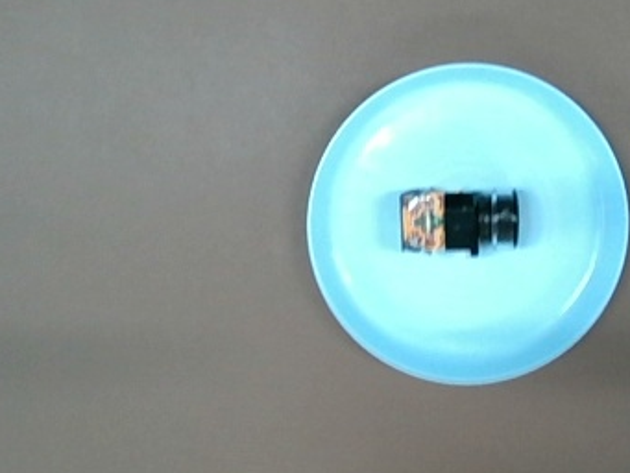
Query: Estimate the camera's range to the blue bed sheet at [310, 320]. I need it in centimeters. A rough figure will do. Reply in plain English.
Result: The camera can't see the blue bed sheet from here.
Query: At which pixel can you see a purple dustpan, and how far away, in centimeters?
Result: I don't see the purple dustpan anywhere in the frame.
Query: Find the blue plate. Give the pixel, then the depth in centimeters.
Result: [372, 300], 44 cm
